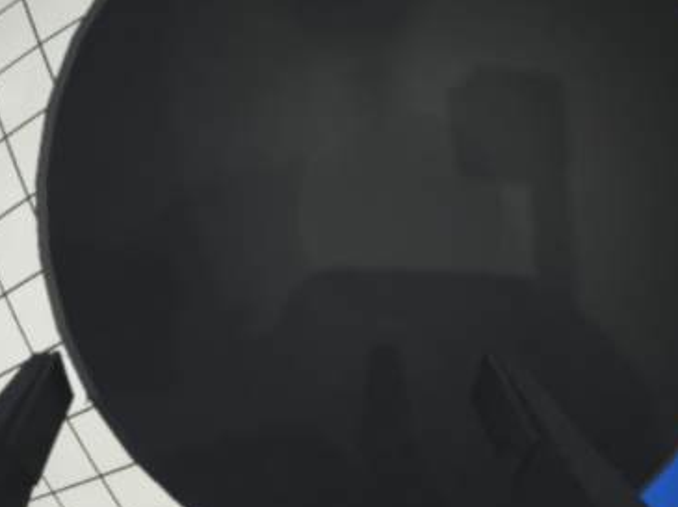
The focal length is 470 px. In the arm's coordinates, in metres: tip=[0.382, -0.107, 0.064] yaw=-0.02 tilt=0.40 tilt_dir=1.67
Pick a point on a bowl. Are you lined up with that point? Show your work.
Bowl: at (391, 203)
Where the gripper would land: (279, 334)
Error right in the image ≈ 0.040 m
Error up in the image ≈ 0.047 m
Image right, in the arm's axes = (cos(yaw), sin(yaw)) = (cos(-0.02), sin(-0.02)) = (1.000, -0.020)
Image up, in the arm's axes = (-sin(yaw), cos(yaw)) = (0.020, 1.000)
Move = error right × image right + error up × image up = 0.040 × (1.000, -0.020) + 0.047 × (0.020, 1.000) = (0.041, 0.046) m
New position = tip + move = (0.382, -0.107) + (0.041, 0.046) = (0.423, -0.061) m
Length of the move = √(0.041² + 0.046²) = 0.062 m
Lined up (within 0.02 m)? 0.062 ≥ 0.02, so no
